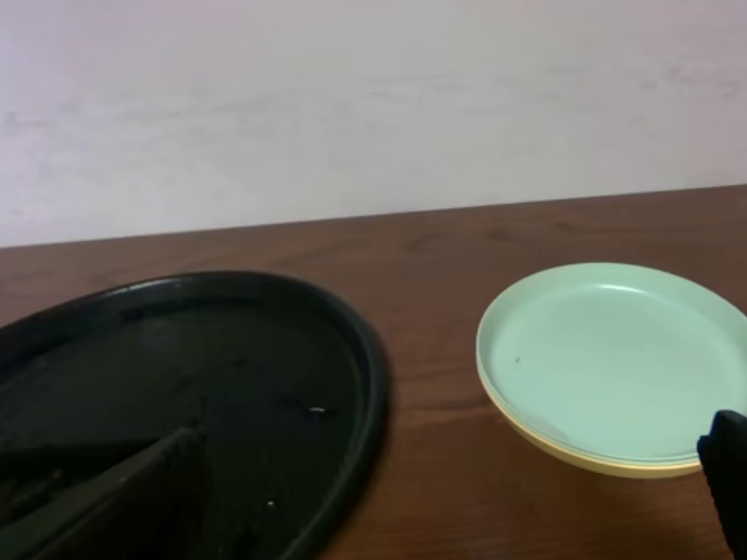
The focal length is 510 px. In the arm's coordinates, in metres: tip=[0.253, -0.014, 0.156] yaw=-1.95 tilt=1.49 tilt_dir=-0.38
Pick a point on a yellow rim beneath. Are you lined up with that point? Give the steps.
Yellow rim beneath: at (595, 461)
Going straight down, the gripper lands: below the image
Offset right in the image ≈ 0.073 m
Offset up in the image ≈ 0.123 m
Image right, in the arm's axes = (cos(yaw), sin(yaw)) = (cos(-1.95), sin(-1.95)) = (-0.370, -0.929)
Image up, in the arm's axes = (-sin(yaw), cos(yaw)) = (0.929, -0.370)
Move = offset right * image right + offset up * image up = 0.073 * (-0.370, -0.929) + 0.123 * (0.929, -0.370) = (0.087, -0.113) m
New position = tip + move = (0.253, -0.014) + (0.087, -0.113) = (0.340, -0.127) m
Length of the move = sqrt(0.087^2 + (-0.113)^2) = 0.143 m
Lined up (within 0.02 m)? 0.143 >= 0.02, so no
